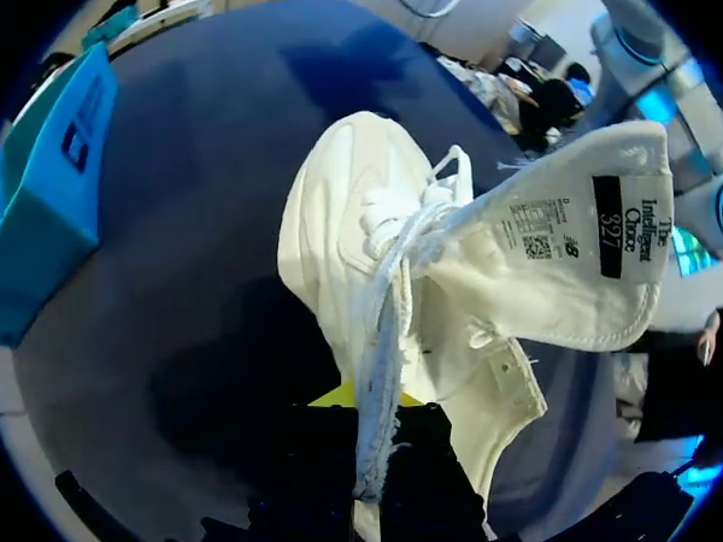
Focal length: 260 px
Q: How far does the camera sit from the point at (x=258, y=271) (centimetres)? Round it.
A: 21
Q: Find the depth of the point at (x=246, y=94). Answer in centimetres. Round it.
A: 25
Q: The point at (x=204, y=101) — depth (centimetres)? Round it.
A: 24
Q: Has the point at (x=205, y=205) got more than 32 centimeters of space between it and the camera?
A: No
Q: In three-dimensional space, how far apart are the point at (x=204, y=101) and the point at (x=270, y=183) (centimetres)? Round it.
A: 19
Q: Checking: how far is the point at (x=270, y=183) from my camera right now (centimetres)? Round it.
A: 23
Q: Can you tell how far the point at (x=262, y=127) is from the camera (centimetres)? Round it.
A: 25
